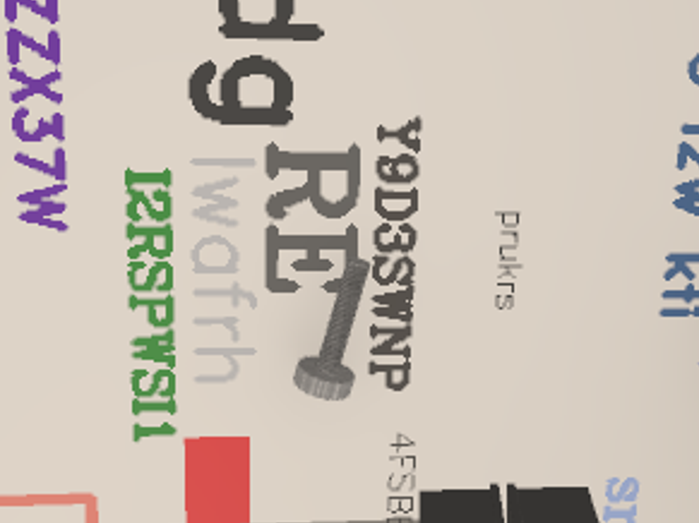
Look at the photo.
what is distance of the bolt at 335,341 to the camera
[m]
roughly 0.20 meters
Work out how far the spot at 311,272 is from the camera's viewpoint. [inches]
roughly 8 inches
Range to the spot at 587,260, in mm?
roughly 207 millimeters
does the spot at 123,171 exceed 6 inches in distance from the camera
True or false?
true
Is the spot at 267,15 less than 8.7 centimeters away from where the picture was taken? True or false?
false
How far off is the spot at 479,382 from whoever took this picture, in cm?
roughly 21 centimeters
